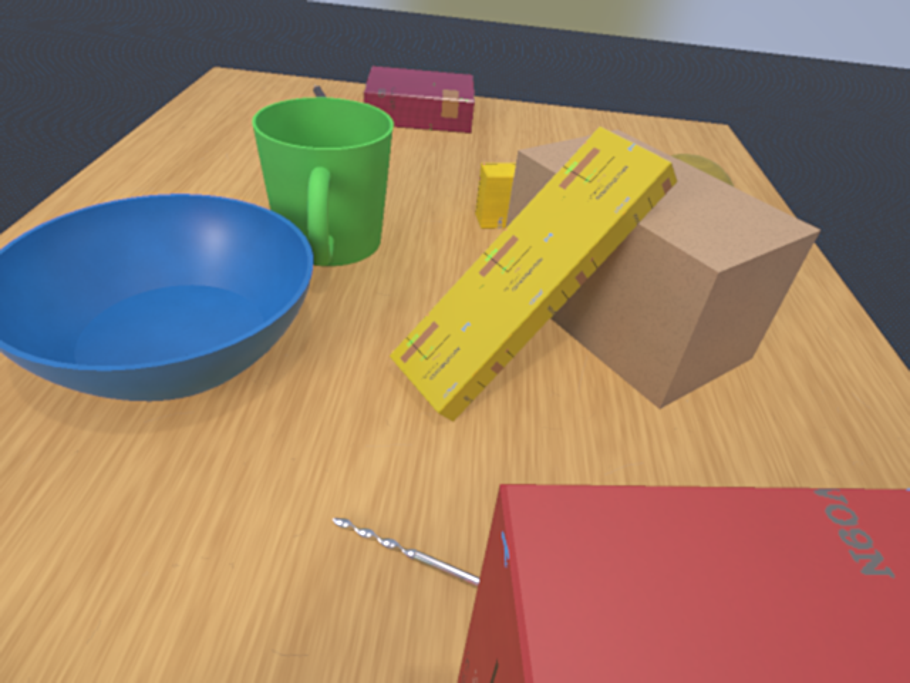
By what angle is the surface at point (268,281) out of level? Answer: Approximately 52 degrees
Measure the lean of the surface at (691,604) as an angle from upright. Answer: Approximately 90 degrees
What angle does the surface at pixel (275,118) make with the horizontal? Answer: Approximately 86 degrees
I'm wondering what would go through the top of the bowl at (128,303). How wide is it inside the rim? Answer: Approximately 0.130 metres
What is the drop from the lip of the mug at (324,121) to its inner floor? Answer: Approximately 0.071 metres
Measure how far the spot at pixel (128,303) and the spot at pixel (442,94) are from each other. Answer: Approximately 0.329 metres
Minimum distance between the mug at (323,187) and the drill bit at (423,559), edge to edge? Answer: Approximately 0.139 metres
